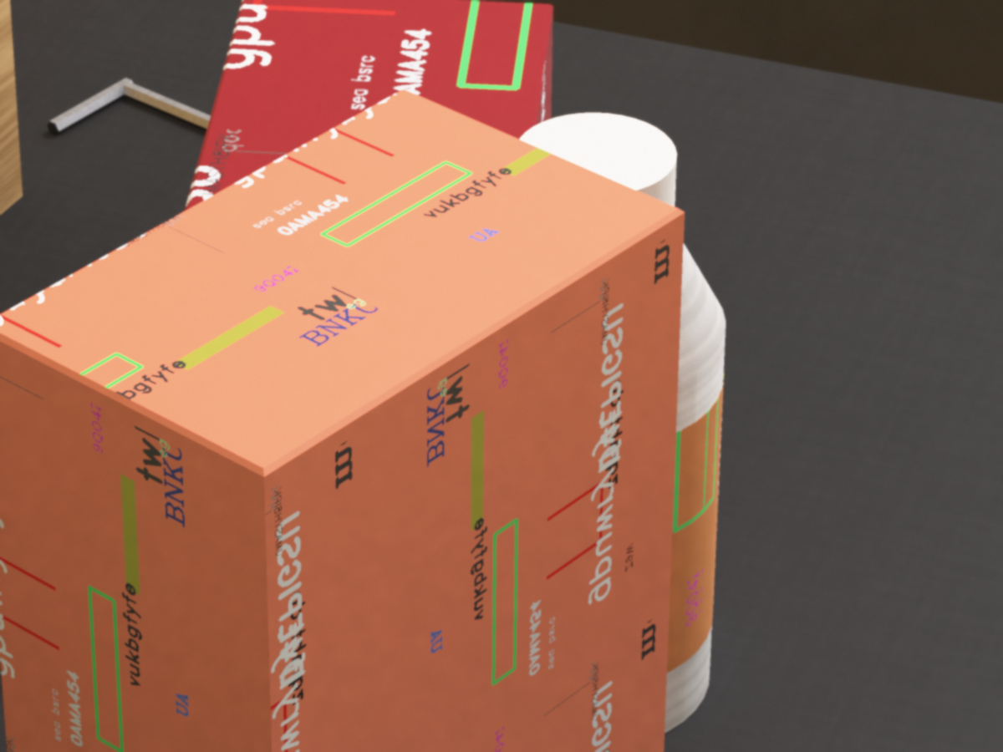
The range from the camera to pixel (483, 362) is 655 millimetres.
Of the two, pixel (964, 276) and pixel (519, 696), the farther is pixel (964, 276).
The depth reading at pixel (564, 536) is 694 millimetres.
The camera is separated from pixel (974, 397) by 918 millimetres.
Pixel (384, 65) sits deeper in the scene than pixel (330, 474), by 262 millimetres.
